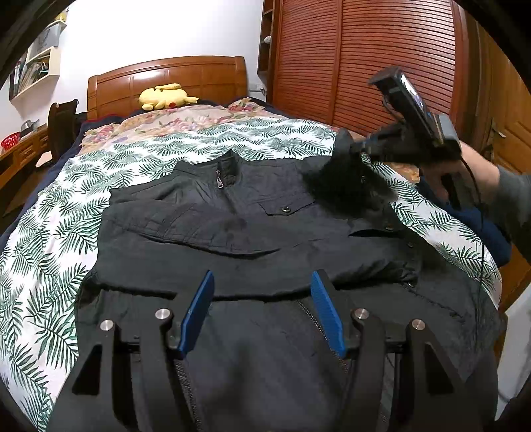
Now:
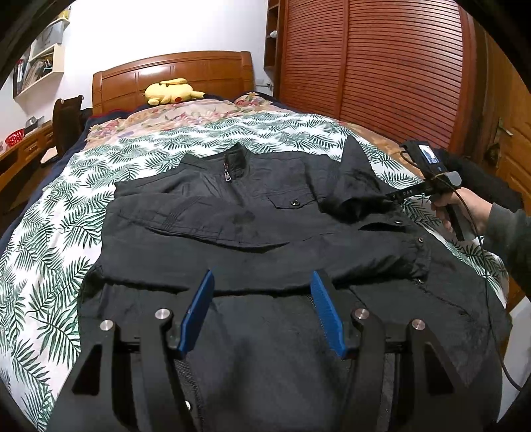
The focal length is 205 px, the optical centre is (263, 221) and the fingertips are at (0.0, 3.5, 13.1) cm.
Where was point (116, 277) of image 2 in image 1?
[111, 284]
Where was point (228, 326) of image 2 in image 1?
[219, 332]
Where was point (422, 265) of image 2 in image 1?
[412, 269]
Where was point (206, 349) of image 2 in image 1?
[199, 353]
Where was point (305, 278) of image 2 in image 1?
[295, 283]
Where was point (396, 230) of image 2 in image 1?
[386, 235]
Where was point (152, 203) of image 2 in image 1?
[146, 210]
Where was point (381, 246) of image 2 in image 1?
[371, 251]
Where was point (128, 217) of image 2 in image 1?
[122, 224]
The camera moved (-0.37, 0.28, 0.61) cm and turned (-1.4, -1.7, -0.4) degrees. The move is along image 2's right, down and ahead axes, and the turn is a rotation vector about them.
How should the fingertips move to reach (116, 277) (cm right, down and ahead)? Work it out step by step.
In image 1: (111, 284)
Lens distortion: too large to triangulate
Estimated depth ≈ 19.0 cm
Right of the camera ≈ -17.5 cm
Down from the camera ≈ 6.7 cm
Offset = (right, down, depth) - fingertips = (-17.5, 6.7, 19.0) - (0.0, 3.5, 13.1) = (-17.5, 3.2, 5.9) cm
Would closing now pinch that exact spot? no
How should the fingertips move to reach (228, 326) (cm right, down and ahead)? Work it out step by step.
In image 1: (219, 332)
Lens distortion: too large to triangulate
Estimated depth ≈ 17.0 cm
Right of the camera ≈ -3.2 cm
Down from the camera ≈ 9.8 cm
Offset = (right, down, depth) - fingertips = (-3.2, 9.8, 17.0) - (0.0, 3.5, 13.1) = (-3.2, 6.3, 3.9) cm
Would closing now pinch that exact spot? no
